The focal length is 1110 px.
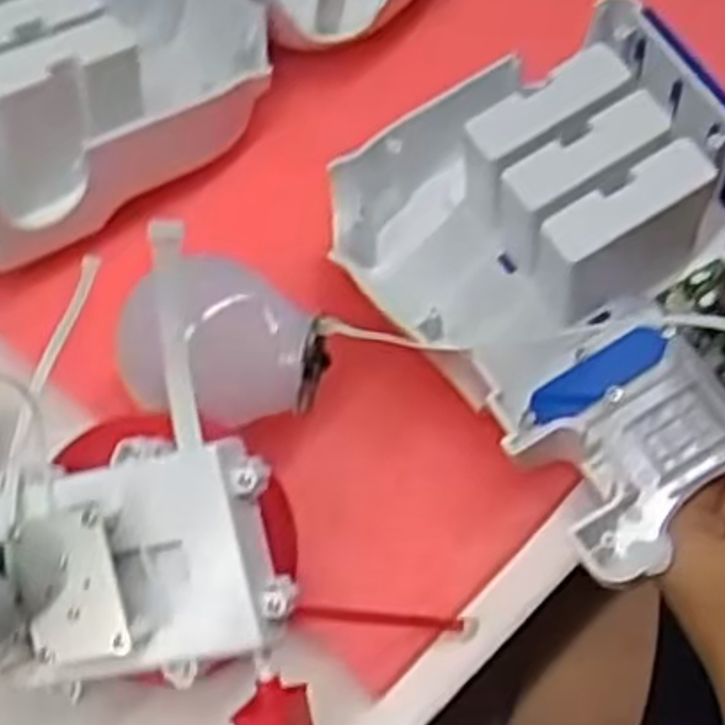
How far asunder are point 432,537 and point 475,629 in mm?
35

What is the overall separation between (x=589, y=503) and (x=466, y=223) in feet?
0.391

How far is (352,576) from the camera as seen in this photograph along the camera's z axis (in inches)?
14.71

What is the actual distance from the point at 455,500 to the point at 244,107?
7.25 inches

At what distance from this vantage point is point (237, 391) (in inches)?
14.82

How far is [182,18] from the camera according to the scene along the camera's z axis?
47.7cm

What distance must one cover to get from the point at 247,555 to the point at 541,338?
0.502 feet

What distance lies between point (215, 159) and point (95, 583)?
210 millimetres

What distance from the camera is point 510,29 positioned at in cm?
51.7

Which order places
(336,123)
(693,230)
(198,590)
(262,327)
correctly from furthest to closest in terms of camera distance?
(336,123) > (693,230) > (262,327) > (198,590)

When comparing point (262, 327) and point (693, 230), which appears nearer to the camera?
point (262, 327)

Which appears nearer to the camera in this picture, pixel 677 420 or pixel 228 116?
pixel 677 420

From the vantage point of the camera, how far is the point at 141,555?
313 mm

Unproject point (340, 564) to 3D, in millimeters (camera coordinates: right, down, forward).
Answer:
(-8, 69, 376)

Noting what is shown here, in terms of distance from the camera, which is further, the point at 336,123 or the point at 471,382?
the point at 336,123

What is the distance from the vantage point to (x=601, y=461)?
38.7 centimetres

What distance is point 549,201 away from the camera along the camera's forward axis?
378mm

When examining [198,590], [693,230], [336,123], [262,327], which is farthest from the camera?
[336,123]

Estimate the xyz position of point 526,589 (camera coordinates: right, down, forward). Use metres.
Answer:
(0.057, 0.078, 0.379)

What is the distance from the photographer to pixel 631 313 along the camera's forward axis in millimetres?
408

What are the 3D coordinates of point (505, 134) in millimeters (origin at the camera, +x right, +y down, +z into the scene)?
(49, -77, 390)

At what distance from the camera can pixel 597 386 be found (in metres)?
0.396

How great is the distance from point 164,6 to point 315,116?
0.252ft
